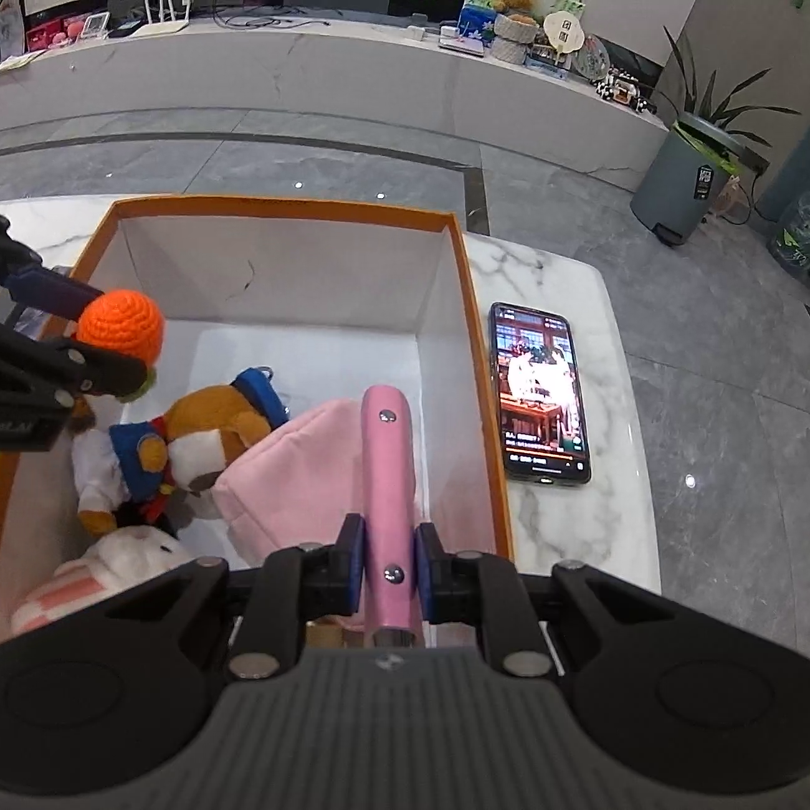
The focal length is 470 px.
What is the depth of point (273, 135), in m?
1.234
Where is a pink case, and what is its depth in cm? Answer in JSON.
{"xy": [387, 493], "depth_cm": 13.2}
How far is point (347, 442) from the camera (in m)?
0.233
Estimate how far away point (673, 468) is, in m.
0.861
